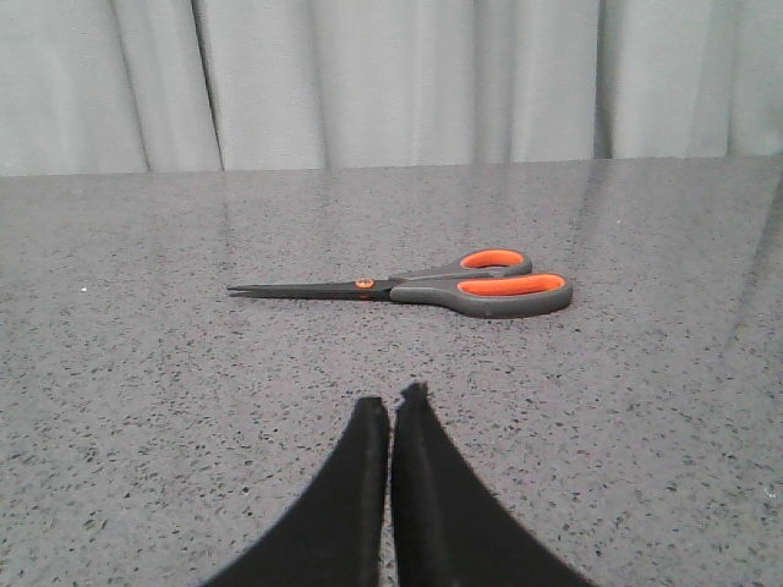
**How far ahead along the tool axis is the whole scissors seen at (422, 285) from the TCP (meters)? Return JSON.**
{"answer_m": 0.228}

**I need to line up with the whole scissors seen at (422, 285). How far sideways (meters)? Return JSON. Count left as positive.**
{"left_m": -0.021}

